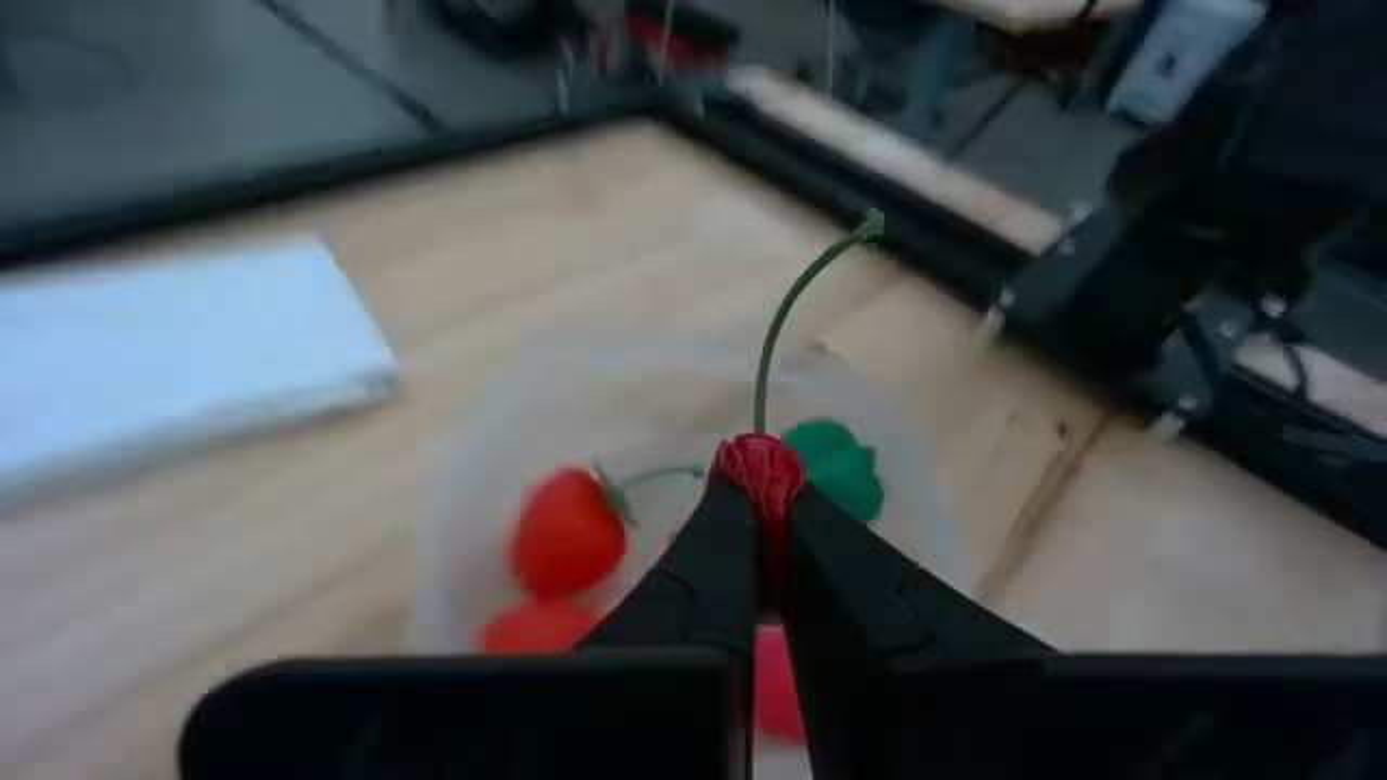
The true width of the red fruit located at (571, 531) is 0.04 m.
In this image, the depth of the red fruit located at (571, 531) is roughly 0.22 m.
